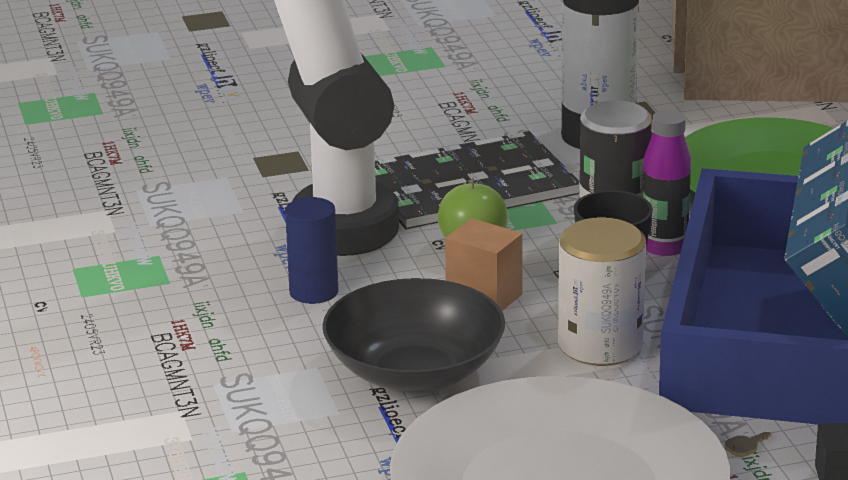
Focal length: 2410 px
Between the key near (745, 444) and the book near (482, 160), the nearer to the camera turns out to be the key.
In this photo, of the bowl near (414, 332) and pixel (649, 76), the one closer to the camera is the bowl near (414, 332).
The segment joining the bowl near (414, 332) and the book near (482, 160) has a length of 33cm.
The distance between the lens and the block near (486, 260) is 214cm.
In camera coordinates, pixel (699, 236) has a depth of 212cm.
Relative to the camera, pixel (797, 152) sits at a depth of 242cm.
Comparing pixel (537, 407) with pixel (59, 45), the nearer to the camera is pixel (537, 407).
